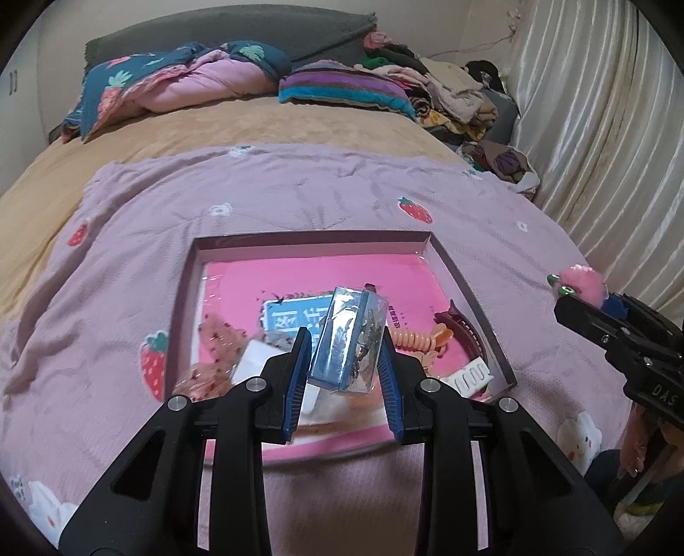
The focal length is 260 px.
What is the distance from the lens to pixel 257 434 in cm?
6.2

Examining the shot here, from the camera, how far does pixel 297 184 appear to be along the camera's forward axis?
1.371 feet

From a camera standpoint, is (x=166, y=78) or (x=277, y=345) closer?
(x=277, y=345)

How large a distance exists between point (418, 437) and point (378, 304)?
6.1cm

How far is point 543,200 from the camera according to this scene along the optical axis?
1.218m

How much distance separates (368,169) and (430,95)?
129.1cm

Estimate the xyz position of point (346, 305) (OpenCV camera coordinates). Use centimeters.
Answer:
(0.2, 1.4, 11.1)

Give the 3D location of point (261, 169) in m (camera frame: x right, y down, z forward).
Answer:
(-0.144, -0.186, 0.434)

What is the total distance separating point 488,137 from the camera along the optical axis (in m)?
1.453

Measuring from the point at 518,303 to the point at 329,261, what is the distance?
275mm

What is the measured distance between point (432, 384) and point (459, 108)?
5.813 feet

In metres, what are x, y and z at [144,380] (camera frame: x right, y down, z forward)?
(-0.179, 0.099, 0.175)

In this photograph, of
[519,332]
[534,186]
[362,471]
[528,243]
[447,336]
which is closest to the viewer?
[362,471]

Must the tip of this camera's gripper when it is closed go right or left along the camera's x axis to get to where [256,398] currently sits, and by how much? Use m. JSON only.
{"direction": "left", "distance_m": 0.026}

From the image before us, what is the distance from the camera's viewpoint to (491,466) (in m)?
0.050

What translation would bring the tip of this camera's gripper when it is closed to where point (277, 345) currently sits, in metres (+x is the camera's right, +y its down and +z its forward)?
(-0.050, 0.023, 0.068)

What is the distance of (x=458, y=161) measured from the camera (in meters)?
0.707

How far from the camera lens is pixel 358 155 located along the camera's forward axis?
54.5 cm

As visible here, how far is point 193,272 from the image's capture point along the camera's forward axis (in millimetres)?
249

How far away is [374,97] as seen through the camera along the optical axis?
933 mm

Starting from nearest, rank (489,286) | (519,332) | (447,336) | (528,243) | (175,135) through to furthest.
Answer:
(447,336) → (519,332) → (489,286) → (528,243) → (175,135)

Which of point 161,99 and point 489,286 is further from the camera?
point 161,99

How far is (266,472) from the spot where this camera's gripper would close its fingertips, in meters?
0.134

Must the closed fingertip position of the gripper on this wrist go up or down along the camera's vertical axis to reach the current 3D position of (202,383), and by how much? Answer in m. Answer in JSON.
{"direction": "down", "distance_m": 0.049}

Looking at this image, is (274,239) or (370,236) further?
(370,236)

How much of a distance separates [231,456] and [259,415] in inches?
0.78

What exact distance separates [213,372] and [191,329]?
0.070m
